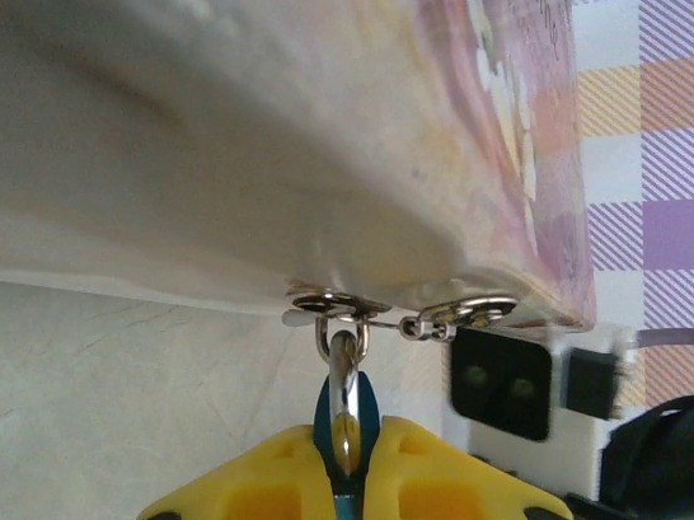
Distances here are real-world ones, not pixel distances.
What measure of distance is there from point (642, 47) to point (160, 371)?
0.72 metres

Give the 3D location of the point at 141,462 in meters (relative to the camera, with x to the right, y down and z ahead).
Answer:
(-0.060, 0.059, 0.145)

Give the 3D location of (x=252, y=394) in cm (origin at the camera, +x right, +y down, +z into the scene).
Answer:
(-3.9, 5.6, 20.5)

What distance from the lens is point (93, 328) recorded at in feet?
0.42

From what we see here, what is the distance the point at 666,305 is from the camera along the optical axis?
0.62m

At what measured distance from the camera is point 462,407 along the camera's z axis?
0.658ft

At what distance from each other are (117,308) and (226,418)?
7.0 centimetres

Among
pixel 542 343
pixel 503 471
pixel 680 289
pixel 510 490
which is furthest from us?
pixel 680 289

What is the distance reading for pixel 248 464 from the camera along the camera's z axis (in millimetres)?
73

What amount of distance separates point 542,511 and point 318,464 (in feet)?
0.10

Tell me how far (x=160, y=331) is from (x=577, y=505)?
0.543ft

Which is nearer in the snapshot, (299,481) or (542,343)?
(299,481)

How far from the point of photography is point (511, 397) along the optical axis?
0.19 meters

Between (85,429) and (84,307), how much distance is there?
3.1cm

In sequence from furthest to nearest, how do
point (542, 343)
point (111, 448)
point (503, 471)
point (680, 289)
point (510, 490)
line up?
point (680, 289) > point (503, 471) > point (542, 343) > point (111, 448) > point (510, 490)

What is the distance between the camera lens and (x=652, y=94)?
0.63 meters

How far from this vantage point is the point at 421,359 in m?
0.53

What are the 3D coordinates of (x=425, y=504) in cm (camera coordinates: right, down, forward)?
(1.1, 3.5, 7.0)

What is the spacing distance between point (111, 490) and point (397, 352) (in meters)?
0.32

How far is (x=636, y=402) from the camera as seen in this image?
2.082 feet

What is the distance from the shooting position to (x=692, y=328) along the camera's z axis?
609 mm

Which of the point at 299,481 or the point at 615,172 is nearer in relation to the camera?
the point at 299,481

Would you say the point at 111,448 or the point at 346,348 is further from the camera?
the point at 111,448
